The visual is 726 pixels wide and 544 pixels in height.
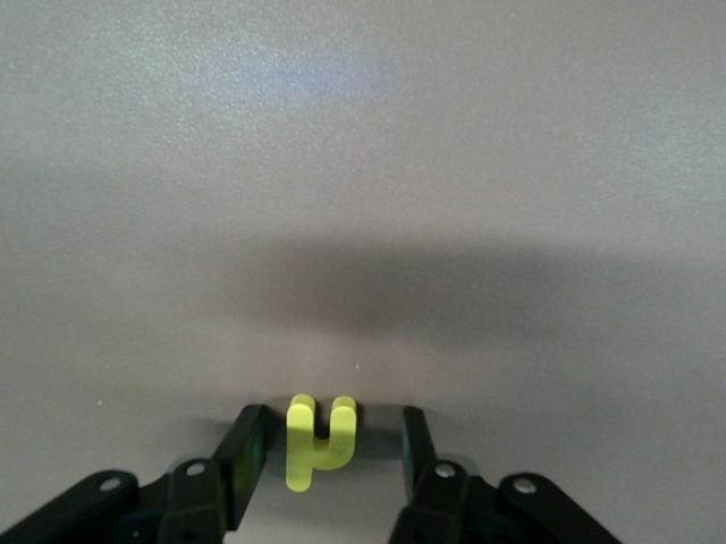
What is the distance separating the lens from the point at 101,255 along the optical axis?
0.464ft

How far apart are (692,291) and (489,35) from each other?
10.9 cm

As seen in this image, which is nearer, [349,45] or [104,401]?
[349,45]

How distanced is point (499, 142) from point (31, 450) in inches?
7.57

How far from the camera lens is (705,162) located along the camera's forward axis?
0.140m

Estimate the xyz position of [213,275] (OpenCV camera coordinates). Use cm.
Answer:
(-5.0, 0.1, 14.4)

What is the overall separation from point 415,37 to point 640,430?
156 mm

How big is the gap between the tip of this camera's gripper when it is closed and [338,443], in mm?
15

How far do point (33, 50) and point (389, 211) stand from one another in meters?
0.116

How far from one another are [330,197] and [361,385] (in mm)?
65

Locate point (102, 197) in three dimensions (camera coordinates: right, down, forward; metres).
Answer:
(-0.083, -0.024, 0.138)

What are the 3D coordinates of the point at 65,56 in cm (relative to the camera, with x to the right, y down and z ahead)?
(-8.9, -6.5, 12.9)

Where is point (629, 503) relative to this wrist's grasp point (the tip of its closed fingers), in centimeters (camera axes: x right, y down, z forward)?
(11.1, 2.8, 0.1)

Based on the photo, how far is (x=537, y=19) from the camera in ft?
0.428

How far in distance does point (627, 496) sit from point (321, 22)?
198 mm

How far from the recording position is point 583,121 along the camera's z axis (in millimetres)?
137

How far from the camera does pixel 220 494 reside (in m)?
0.107

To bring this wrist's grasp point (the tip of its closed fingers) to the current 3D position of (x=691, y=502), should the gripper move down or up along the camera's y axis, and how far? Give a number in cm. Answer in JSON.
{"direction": "down", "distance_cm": 2.7}

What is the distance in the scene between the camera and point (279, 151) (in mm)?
137

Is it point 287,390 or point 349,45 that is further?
point 287,390

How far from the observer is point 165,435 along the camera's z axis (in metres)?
0.155

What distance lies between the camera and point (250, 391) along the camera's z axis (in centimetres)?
15.2

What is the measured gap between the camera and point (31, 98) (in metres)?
0.131

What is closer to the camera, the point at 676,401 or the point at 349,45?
the point at 349,45

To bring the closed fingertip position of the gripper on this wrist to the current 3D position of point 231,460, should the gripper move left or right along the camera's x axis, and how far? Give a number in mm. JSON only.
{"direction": "left", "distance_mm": 27}
